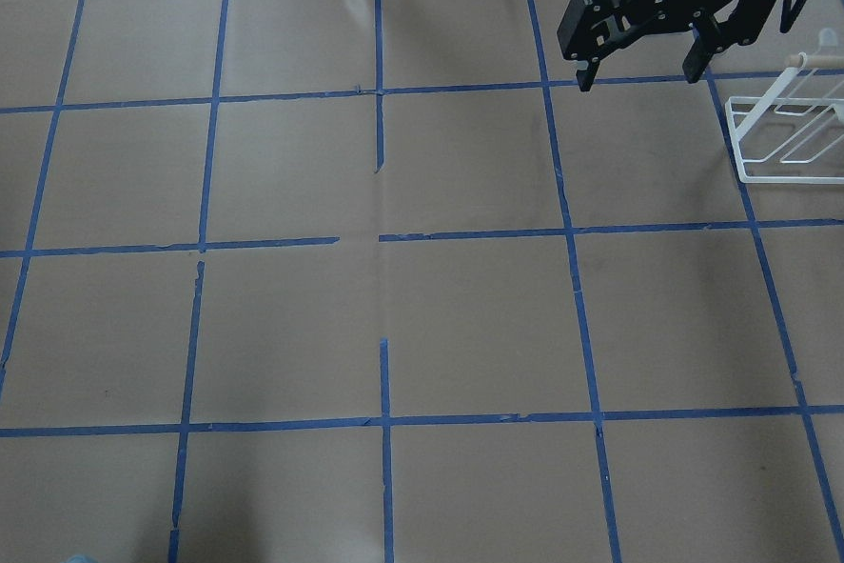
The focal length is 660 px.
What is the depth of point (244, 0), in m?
1.07
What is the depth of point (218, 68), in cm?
101.9
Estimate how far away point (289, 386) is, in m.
0.81
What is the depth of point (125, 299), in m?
0.87
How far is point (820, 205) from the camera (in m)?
0.87
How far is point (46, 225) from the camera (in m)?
0.92
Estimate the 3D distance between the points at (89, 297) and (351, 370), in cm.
36.1
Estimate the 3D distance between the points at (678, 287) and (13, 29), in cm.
107.8
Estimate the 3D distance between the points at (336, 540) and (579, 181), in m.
0.55
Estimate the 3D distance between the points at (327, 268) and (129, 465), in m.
0.33
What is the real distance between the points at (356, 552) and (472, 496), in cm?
14.2
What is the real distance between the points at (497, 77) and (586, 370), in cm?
44.3
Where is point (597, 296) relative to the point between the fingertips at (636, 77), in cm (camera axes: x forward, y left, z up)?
26.3, -5.7, -20.7
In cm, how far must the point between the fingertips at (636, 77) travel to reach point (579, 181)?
34.0
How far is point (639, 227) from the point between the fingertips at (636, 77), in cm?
34.4
